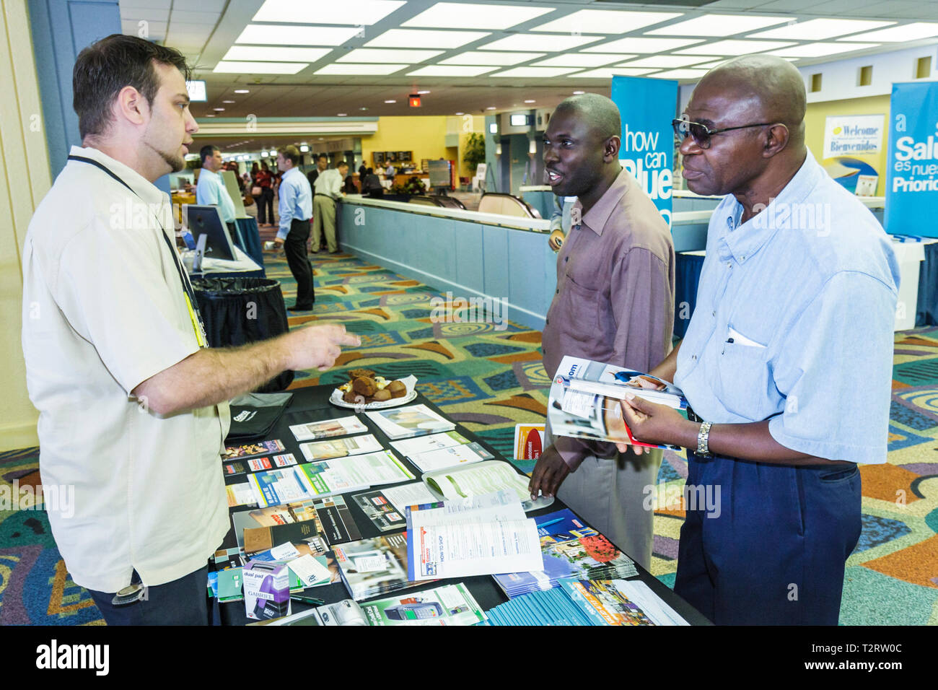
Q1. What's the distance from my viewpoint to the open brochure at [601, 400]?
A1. About 1.46 m

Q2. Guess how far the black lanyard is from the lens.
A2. About 1.45 m

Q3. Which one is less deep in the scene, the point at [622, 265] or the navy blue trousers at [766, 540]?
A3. The navy blue trousers at [766, 540]

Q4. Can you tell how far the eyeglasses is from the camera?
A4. About 1.42 m

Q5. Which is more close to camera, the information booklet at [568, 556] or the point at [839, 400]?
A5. The point at [839, 400]

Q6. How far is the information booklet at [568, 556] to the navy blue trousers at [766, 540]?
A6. About 0.32 m

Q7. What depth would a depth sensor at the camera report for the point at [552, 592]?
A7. About 1.42 m

